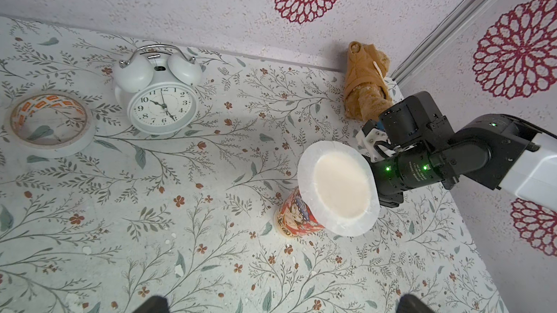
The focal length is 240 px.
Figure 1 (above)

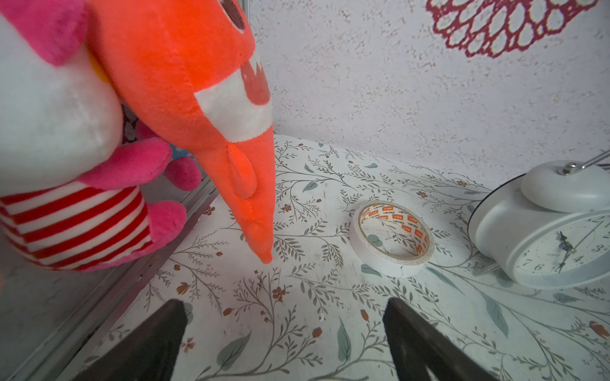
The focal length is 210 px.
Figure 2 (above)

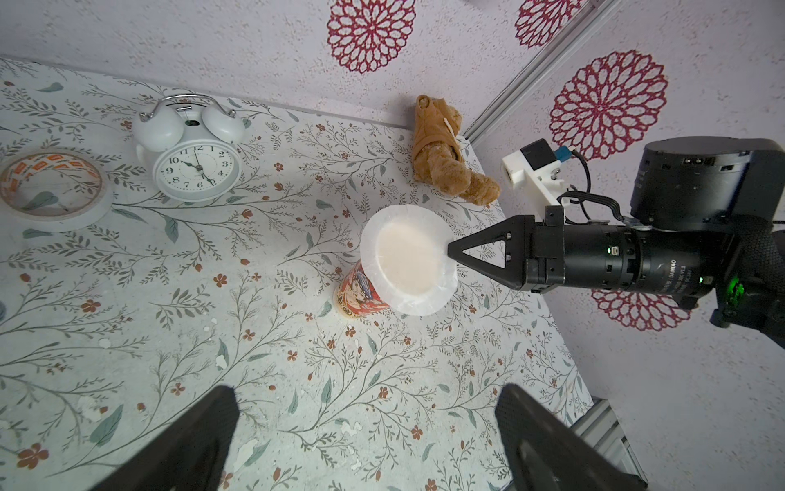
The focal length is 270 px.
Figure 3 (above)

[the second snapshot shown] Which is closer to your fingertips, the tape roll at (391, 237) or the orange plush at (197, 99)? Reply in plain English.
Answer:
Closer one's the orange plush.
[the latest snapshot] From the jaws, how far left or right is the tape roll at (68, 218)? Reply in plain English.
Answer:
13.2 in left, approximately.
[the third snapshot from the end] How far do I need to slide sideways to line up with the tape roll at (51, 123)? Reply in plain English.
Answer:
Should be 13.5 in left.
